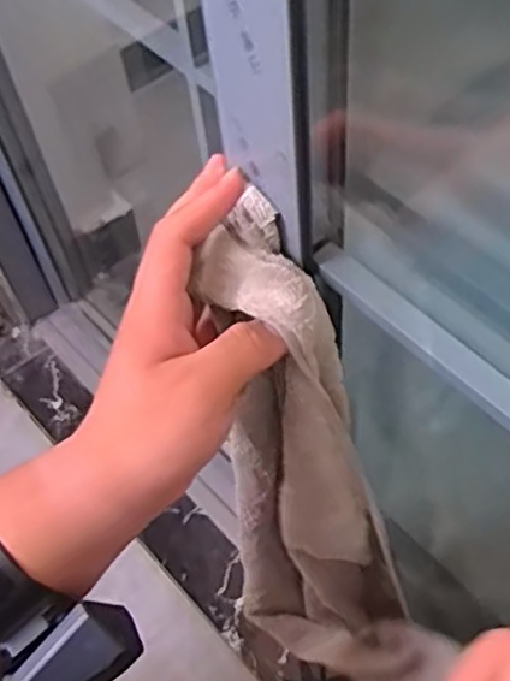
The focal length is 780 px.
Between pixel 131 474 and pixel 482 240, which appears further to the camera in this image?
pixel 482 240

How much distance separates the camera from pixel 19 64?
3.877 feet

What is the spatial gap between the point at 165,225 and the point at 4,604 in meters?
0.177

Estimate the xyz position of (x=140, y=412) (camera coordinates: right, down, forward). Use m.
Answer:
(-0.048, 0.031, 0.328)

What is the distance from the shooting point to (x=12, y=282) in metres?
1.068

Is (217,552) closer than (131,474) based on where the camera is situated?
No

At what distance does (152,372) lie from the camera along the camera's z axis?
1.087 ft

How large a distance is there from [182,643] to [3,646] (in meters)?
0.567

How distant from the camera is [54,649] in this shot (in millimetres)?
327

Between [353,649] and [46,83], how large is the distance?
98.5 centimetres

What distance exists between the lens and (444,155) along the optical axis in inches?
15.52

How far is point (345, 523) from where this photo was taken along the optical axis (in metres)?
0.448

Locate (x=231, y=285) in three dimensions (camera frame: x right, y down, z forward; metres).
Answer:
(-0.010, -0.024, 0.370)

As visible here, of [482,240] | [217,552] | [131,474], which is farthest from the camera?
[217,552]

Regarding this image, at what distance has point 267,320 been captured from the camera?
35.6 cm

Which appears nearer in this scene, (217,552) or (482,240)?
(482,240)

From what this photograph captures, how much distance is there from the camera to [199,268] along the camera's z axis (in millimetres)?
383

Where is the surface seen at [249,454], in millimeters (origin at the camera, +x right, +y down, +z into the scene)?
(-3, 67, 450)

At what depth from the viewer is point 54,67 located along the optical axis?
1.234m

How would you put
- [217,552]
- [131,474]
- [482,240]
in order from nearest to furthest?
[131,474]
[482,240]
[217,552]

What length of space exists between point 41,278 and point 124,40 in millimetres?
462

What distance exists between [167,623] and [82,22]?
849mm

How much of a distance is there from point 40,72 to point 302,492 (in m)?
0.973
